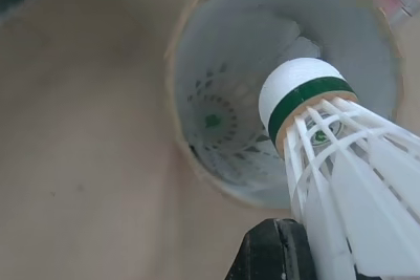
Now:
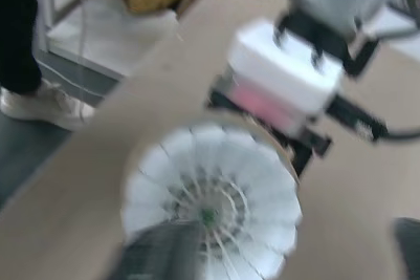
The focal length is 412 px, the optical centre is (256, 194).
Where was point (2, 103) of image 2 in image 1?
out of view
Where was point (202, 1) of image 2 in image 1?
out of view
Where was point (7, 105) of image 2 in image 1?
out of view
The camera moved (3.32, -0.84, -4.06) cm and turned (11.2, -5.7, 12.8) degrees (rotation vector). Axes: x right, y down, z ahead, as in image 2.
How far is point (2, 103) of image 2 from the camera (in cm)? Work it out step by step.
In image 1: out of view, so can't triangulate
Estimated depth ≈ 113.3 cm
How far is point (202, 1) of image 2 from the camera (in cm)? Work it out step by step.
In image 1: out of view, so can't triangulate
Estimated depth ≈ 44.5 cm
